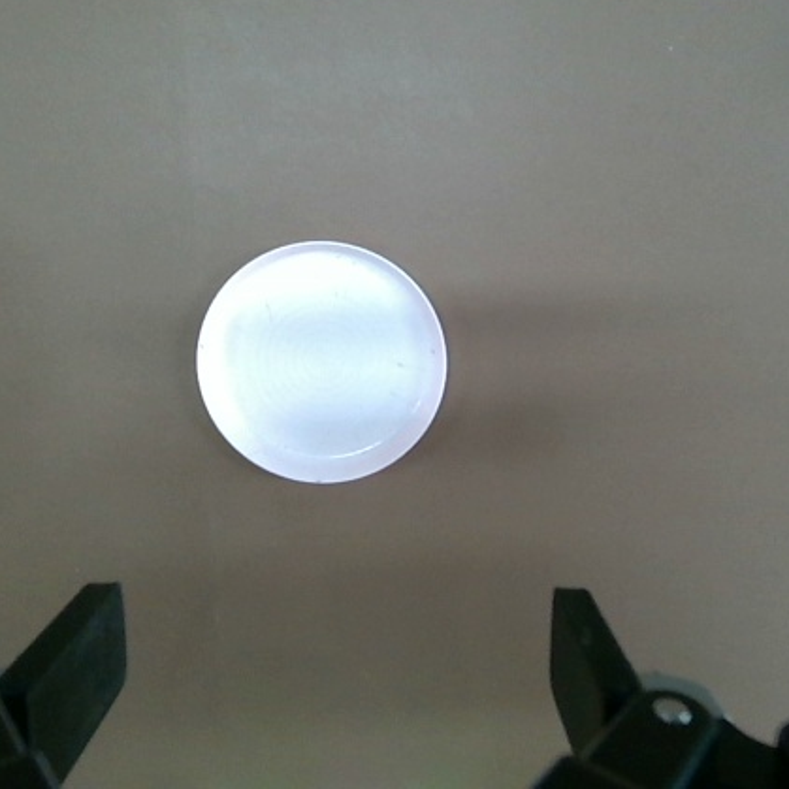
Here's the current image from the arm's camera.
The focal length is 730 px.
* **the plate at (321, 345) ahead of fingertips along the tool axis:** 0.40 m.
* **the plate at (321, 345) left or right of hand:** Left.
